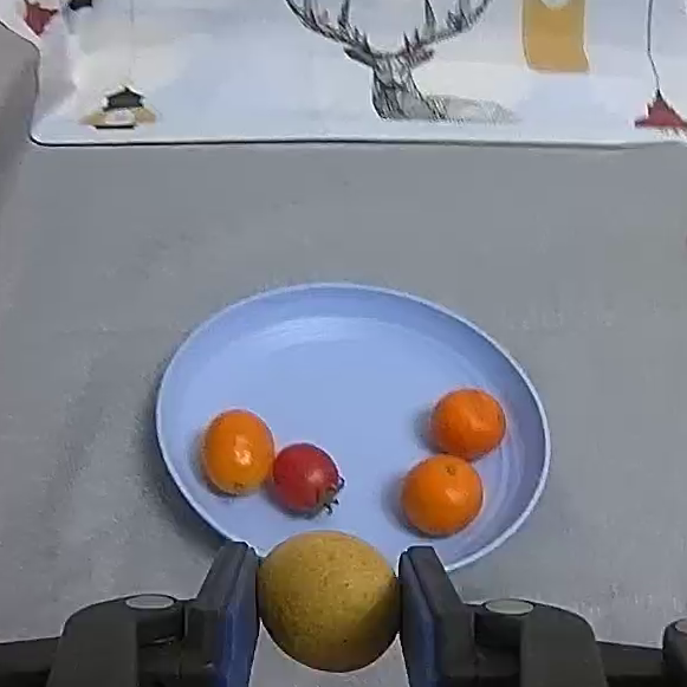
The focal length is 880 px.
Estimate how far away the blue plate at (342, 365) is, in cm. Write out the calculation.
Actual size ~ 19.8 cm
Edge pixels: (156, 404), (549, 440)
Size in pixels = sqrt((549 - 156)**2 + (440 - 404)**2) = 395 px
Distance = focal length * actual size / size in pixels = 880 * 19.8 / 395 = 44.1 cm
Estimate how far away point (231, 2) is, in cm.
71.9
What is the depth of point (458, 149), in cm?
66.4
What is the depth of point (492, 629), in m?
0.105
